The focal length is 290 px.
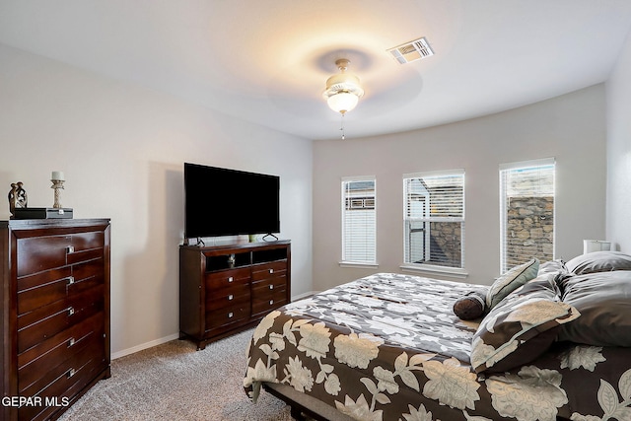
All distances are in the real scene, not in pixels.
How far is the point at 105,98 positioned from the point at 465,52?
128 inches

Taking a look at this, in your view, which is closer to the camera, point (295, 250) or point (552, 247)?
point (552, 247)

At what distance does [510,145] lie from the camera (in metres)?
3.52

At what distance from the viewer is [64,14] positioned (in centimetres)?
187

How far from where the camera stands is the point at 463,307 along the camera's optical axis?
6.30 ft

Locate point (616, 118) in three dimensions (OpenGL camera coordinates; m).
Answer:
(2.58, 0.79, -2.47)

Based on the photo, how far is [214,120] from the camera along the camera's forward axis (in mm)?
3641

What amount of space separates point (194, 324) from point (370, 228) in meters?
2.94

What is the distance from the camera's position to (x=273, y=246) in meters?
3.79

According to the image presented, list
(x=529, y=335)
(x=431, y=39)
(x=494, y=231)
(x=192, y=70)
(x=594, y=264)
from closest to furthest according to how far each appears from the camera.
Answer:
1. (x=529, y=335)
2. (x=594, y=264)
3. (x=431, y=39)
4. (x=192, y=70)
5. (x=494, y=231)

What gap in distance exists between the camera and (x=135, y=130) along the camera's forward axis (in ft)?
9.73

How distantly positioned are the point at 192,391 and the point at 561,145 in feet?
14.2

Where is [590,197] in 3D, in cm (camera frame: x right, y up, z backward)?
(282, 13, -296)

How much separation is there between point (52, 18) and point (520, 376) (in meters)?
3.34

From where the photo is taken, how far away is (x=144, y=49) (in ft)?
7.50

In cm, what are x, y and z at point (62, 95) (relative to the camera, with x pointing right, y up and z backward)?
(-221, 101, -251)

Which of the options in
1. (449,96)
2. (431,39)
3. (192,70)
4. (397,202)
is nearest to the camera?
(431,39)

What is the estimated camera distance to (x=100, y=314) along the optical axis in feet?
7.73

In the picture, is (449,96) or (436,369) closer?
(436,369)

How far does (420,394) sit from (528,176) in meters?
3.20

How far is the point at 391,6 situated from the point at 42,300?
2849 millimetres

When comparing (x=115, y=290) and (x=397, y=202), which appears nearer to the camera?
(x=115, y=290)

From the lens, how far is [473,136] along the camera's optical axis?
3.82 metres
